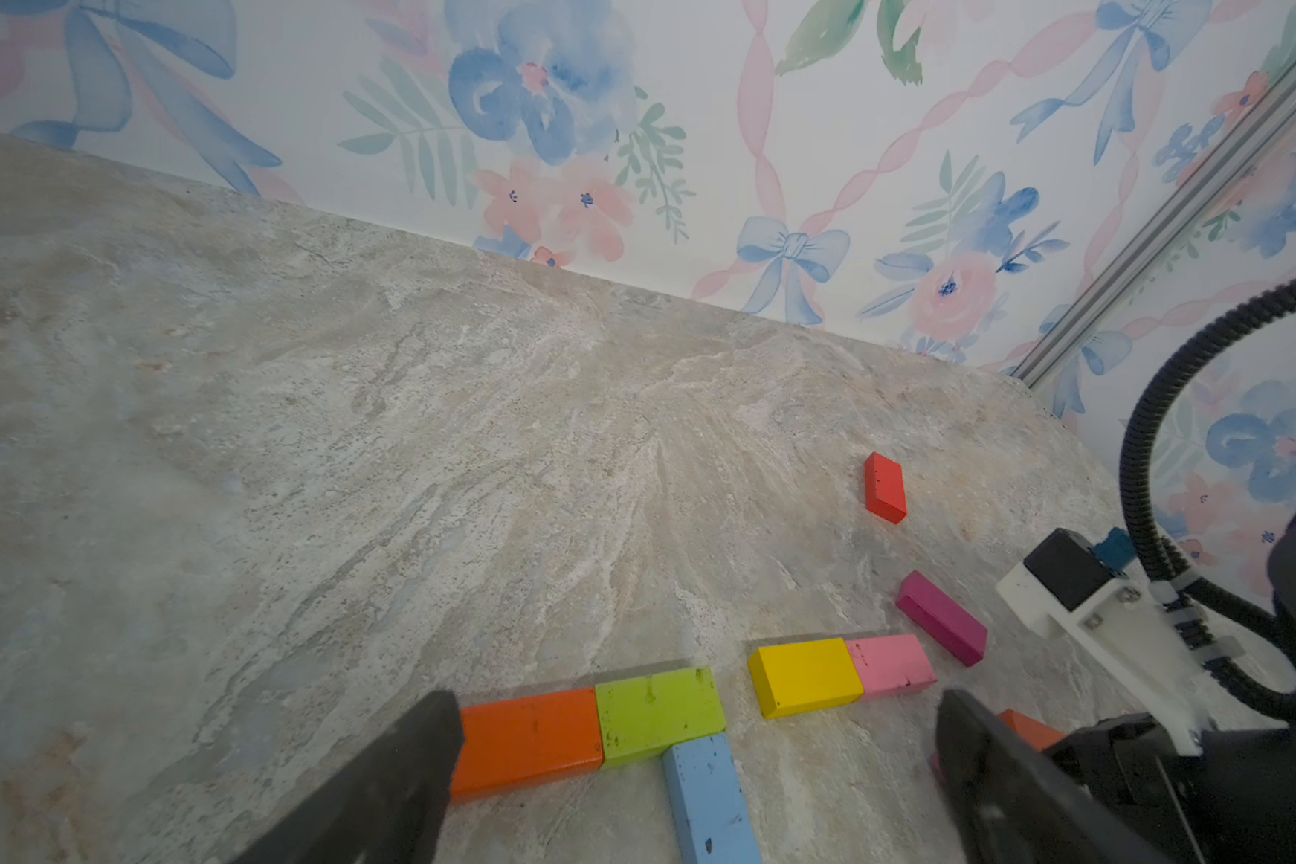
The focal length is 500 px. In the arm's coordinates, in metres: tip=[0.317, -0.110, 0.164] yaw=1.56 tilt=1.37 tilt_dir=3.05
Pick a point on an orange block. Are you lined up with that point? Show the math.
Orange block: pixel (526, 740)
Going straight down, the gripper lands: below the image
Gap right in the image ≈ -0.023 m
Gap up in the image ≈ 0.038 m
Image right, in the arm's axes = (cos(yaw), sin(yaw)) = (cos(1.56), sin(1.56)) = (0.011, 1.000)
Image up, in the arm's axes = (-sin(yaw), cos(yaw)) = (-1.000, 0.011)
Move = gap right · image right + gap up · image up = -0.023 · (0.011, 1.000) + 0.038 · (-1.000, 0.011) = (-0.038, -0.023) m
Target = tip + move = (0.317, -0.110) + (-0.038, -0.023) = (0.279, -0.133) m
Distance to move = √((-0.038)² + (-0.023)²) = 0.044 m
Lined up (within 0.02 m)? 0.044 ≥ 0.02, so no
